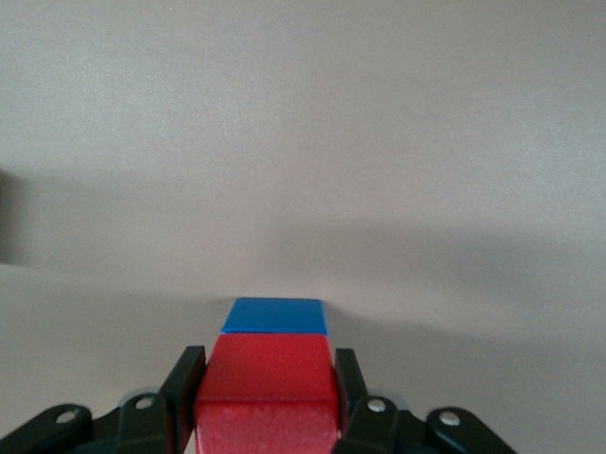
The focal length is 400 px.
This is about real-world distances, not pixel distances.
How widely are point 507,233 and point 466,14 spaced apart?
0.119 m

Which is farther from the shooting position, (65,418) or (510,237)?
(510,237)

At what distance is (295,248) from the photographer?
0.742 ft

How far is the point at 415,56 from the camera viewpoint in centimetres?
21.1

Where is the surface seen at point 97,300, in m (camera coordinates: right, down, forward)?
(-0.120, 0.043, 0.232)

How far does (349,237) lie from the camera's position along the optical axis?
8.86 inches

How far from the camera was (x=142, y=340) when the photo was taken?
235mm

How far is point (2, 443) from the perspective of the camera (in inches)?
3.76

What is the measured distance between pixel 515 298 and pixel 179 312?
7.63 inches

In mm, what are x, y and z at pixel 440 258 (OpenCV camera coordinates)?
(77, 17, 226)

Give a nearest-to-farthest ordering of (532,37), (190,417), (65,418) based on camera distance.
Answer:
1. (65,418)
2. (190,417)
3. (532,37)

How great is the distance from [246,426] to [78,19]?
0.218 metres

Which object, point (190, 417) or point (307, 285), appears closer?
point (190, 417)

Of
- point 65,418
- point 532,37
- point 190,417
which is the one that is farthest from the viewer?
point 532,37

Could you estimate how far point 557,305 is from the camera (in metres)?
0.229

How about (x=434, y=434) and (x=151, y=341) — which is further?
(x=151, y=341)

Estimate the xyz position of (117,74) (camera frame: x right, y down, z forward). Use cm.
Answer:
(-10.0, -8.2, 21.3)

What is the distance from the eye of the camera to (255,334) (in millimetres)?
177

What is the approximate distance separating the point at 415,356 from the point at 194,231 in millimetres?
147

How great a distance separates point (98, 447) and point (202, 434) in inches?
1.48

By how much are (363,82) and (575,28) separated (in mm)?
114

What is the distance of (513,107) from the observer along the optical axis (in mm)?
214

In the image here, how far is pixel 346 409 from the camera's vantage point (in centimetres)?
12.2
